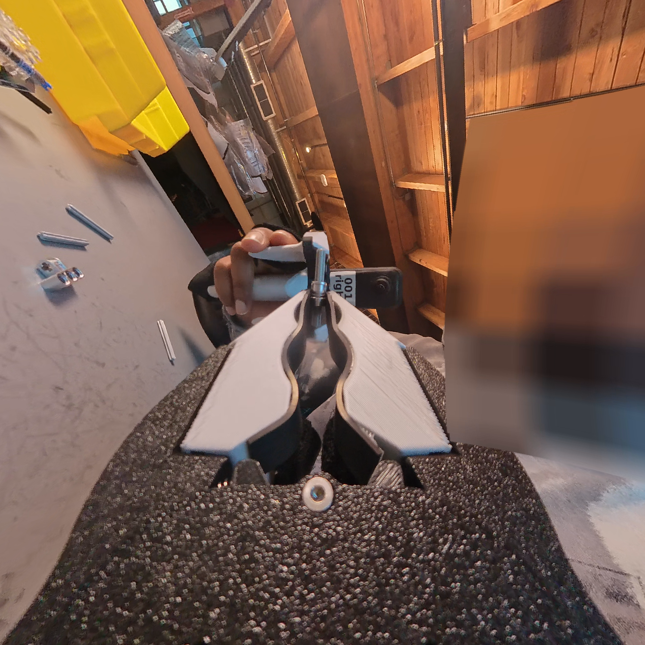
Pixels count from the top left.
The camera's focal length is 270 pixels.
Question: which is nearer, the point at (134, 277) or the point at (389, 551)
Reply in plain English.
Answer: Comparing the point at (134, 277) and the point at (389, 551), the smaller distance from the camera belongs to the point at (389, 551).

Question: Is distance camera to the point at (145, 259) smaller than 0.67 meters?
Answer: yep

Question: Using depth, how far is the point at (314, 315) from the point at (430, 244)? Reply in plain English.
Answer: The point at (314, 315) and the point at (430, 244) sit about 4.897 meters from each other.

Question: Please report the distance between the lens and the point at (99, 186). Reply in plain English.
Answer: From the lens, the point at (99, 186) is about 0.264 meters away.

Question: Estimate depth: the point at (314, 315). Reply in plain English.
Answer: From the lens, the point at (314, 315) is about 0.132 meters away.

